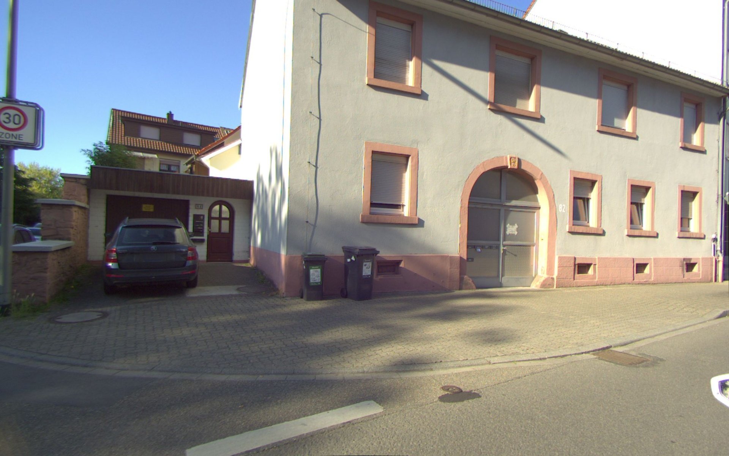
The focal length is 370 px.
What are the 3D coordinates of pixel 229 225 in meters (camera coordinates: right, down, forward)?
(-4.79, -0.19, 12.96)

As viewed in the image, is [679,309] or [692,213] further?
[692,213]

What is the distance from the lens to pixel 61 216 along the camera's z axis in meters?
8.21

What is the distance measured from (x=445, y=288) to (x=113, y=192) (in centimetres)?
1011

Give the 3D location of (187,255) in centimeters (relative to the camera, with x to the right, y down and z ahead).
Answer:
(-365, 49, 758)

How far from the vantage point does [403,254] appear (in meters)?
8.82

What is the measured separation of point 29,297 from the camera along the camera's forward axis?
6.19 meters

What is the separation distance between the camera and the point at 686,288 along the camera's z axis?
1029 cm

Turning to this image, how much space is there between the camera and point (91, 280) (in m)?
7.95

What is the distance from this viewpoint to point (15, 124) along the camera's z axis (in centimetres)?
587

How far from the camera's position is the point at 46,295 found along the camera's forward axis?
6.48 metres

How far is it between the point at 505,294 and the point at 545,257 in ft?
10.8

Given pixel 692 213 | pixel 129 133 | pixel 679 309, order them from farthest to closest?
pixel 129 133 > pixel 692 213 > pixel 679 309

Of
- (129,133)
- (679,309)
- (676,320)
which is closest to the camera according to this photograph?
(676,320)

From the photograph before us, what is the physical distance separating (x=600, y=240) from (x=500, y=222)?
3.74 meters

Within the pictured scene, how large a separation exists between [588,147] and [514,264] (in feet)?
13.9

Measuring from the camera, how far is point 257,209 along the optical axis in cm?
1095

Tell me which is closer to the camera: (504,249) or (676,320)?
(676,320)

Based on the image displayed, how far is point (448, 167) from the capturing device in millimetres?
9337

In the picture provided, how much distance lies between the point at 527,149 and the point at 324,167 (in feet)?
19.3

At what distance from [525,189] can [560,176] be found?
106cm

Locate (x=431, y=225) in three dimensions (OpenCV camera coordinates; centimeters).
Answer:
(156, -13, 917)

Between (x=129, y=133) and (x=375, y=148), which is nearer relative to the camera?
(x=375, y=148)
